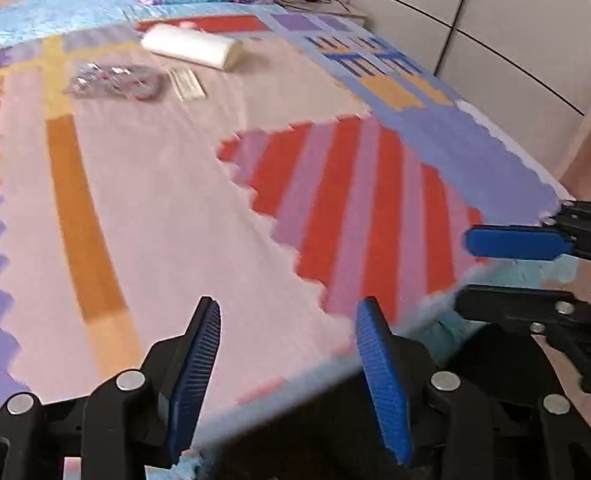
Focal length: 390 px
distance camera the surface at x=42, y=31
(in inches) 38.2 inches
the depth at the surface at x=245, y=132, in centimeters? 30.7 centimeters
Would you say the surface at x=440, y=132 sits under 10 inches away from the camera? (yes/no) no
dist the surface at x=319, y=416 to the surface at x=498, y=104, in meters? 1.807 meters
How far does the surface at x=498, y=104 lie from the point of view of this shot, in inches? 63.1 inches
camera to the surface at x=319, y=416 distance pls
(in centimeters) 31.0 centimeters
